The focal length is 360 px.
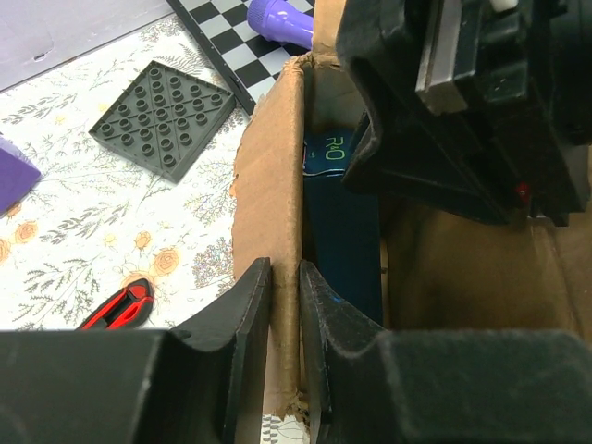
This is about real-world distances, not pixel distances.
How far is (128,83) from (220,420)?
1.726ft

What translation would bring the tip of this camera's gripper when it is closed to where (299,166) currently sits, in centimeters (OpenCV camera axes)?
(0.6, -4.3, 0.6)

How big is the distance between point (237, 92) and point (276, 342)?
1.210ft

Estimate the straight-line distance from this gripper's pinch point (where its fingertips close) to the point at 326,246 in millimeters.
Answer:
72

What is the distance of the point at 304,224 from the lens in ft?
0.68

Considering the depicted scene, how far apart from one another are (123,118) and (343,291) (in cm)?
34.8

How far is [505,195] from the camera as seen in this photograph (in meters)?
0.12

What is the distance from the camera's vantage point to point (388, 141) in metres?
0.12

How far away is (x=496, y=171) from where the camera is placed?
115mm

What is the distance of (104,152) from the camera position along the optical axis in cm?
44.4

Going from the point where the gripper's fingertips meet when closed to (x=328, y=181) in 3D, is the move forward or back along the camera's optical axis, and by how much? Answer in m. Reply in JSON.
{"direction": "forward", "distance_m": 0.042}

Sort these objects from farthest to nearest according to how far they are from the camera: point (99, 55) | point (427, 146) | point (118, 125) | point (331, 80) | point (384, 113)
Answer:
point (99, 55), point (118, 125), point (331, 80), point (427, 146), point (384, 113)

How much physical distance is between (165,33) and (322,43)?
438mm

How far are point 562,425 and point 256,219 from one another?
0.14m

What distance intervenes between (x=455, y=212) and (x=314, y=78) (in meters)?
0.10

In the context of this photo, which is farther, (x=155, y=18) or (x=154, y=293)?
(x=155, y=18)

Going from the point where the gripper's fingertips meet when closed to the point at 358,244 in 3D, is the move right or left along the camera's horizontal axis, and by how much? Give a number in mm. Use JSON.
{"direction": "right", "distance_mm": 43}

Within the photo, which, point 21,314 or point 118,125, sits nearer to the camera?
point 21,314

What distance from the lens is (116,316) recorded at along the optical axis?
1.144 feet

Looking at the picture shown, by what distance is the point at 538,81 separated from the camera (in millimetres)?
67

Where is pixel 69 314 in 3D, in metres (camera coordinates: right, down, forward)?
(-0.223, 0.091, 0.367)

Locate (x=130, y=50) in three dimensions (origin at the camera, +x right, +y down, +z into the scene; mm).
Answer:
(-225, -250, 512)

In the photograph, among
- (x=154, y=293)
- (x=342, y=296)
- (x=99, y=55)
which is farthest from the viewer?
(x=99, y=55)

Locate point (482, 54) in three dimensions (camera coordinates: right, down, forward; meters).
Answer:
(0.034, -0.030, 0.063)

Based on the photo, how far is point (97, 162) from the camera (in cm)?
43.9

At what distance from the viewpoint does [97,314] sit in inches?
13.68

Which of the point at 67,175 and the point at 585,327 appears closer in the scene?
the point at 585,327
